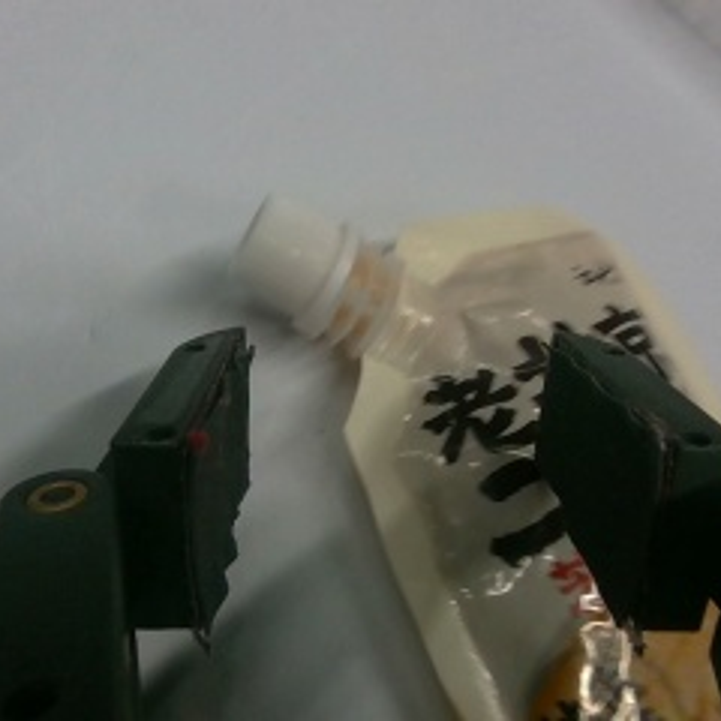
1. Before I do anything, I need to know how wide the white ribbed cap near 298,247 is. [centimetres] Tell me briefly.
The white ribbed cap near 298,247 has a width of 2 cm.
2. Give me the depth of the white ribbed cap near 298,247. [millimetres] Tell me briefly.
The white ribbed cap near 298,247 has a depth from the camera of 111 mm.
